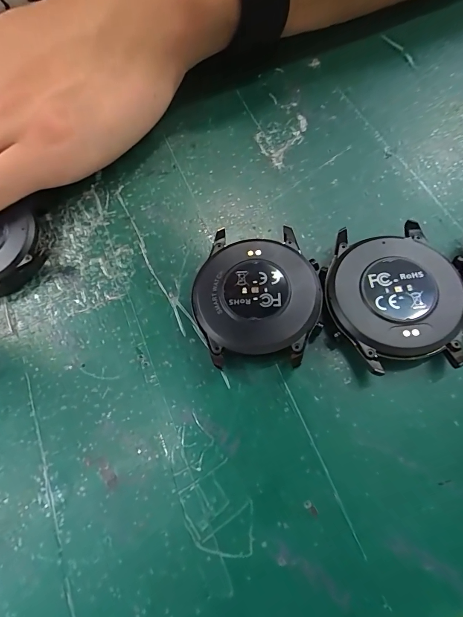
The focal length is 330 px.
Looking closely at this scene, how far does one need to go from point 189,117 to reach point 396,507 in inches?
7.10

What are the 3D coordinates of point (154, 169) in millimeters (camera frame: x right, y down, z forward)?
(-36, -65, 155)

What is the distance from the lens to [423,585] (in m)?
0.089

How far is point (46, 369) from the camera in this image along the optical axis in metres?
0.122

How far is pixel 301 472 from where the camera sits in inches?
4.00

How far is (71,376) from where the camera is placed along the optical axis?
120mm

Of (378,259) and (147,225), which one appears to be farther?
(147,225)

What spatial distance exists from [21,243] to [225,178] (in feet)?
0.293

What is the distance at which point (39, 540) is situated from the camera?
101 mm

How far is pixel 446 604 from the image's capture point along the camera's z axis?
8.7 centimetres

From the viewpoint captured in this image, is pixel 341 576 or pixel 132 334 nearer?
pixel 341 576

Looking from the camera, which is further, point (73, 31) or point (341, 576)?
point (73, 31)

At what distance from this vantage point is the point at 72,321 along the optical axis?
0.420 ft

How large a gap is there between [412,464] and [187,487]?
0.229 ft

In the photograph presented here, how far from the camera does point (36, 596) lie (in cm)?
9.6

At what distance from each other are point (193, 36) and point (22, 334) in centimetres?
14.6

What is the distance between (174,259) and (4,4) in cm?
19.6

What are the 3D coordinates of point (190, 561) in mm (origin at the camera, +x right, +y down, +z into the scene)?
(-12, 74, 95)

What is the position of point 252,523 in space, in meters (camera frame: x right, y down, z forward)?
(0.006, 0.064, 0.098)

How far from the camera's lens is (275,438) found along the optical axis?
0.106m
